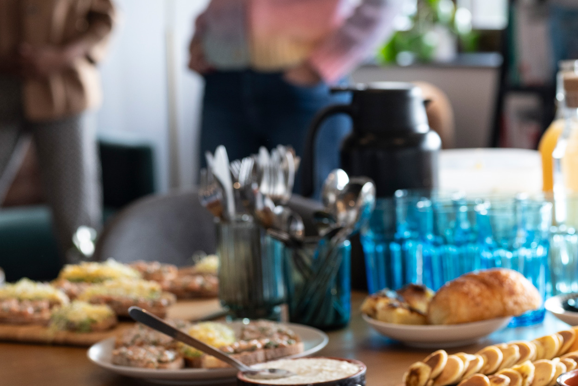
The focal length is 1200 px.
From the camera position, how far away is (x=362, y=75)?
217 inches

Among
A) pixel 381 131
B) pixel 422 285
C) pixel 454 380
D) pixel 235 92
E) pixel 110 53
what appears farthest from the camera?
pixel 110 53

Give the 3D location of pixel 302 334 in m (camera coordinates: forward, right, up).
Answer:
(1.20, 0.01, -0.14)

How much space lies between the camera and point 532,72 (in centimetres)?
439

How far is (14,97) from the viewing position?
3322 millimetres

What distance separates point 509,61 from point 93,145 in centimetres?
178

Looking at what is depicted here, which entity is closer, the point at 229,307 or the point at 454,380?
the point at 454,380

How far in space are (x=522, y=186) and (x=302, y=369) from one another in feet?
2.36

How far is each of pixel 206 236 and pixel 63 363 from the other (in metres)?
0.81

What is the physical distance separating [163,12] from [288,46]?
314 cm

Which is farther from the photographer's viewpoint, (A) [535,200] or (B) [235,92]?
(B) [235,92]

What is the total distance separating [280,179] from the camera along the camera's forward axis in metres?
1.28

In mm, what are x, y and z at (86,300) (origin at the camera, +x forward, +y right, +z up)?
(1409, -235, -124)

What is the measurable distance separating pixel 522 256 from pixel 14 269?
303cm

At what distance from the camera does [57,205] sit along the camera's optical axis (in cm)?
338

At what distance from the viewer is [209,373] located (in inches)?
42.5

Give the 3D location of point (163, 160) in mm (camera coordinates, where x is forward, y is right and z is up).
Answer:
(5660, -588, 155)

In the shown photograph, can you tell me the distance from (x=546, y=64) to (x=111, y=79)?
6.71 ft

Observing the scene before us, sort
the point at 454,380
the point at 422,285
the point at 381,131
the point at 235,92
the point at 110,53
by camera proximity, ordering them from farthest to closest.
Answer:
the point at 110,53 → the point at 235,92 → the point at 381,131 → the point at 422,285 → the point at 454,380

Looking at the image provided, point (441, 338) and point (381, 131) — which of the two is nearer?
point (441, 338)

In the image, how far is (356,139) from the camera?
4.86 ft

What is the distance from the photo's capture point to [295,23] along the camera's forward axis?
2515mm

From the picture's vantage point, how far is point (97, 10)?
11.1ft
